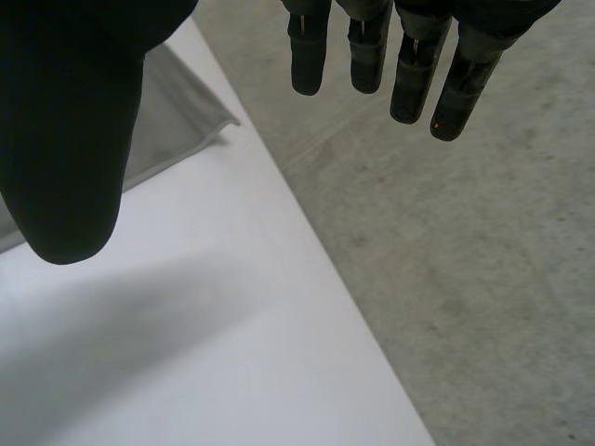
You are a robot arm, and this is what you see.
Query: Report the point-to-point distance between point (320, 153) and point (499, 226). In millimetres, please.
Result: 346 millimeters
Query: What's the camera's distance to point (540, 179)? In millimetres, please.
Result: 567 millimeters
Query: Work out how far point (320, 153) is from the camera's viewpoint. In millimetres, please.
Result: 733 millimeters
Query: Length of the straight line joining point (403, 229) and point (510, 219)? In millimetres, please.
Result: 173 millimeters
